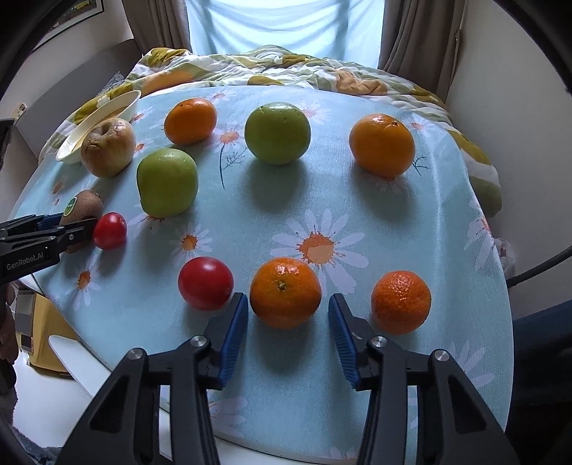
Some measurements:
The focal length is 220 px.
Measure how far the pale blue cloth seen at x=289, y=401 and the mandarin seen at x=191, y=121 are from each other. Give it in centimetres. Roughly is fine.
approx 24 cm
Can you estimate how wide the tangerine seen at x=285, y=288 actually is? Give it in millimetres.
Roughly 35 mm.
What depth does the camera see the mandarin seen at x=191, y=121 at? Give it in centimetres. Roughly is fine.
It's 17 cm away.
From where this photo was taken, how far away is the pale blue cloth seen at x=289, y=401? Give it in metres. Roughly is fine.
The depth is 0.10 m.
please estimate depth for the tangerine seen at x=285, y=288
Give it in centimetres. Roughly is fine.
It's roughly 10 cm from the lens.
